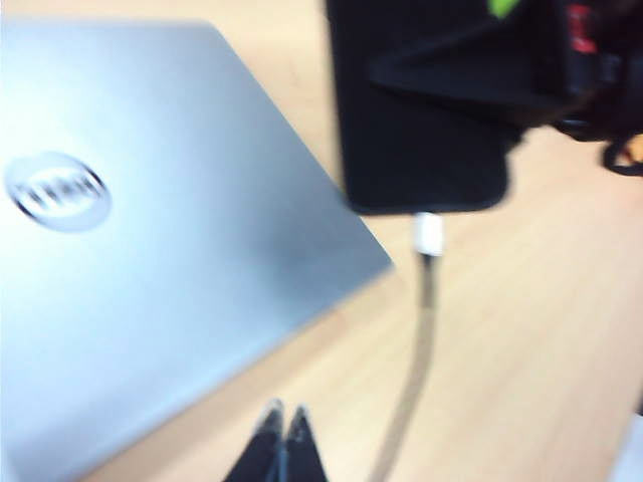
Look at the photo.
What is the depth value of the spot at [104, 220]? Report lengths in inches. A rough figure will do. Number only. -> 9
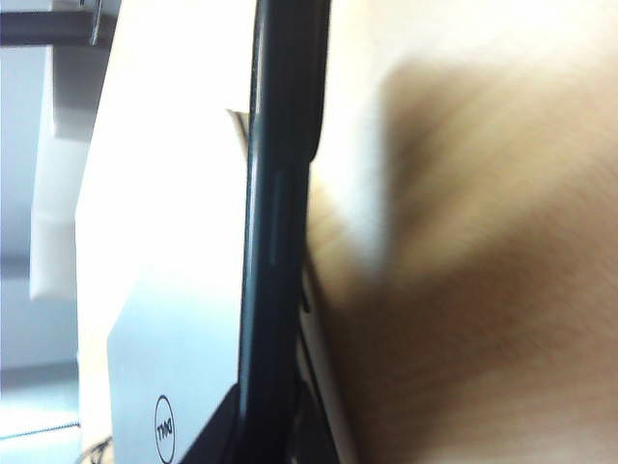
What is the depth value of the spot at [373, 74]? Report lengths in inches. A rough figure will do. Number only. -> 5
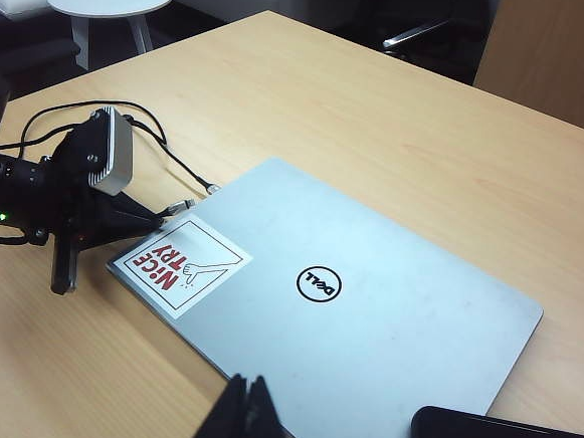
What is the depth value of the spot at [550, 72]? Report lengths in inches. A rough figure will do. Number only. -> 69
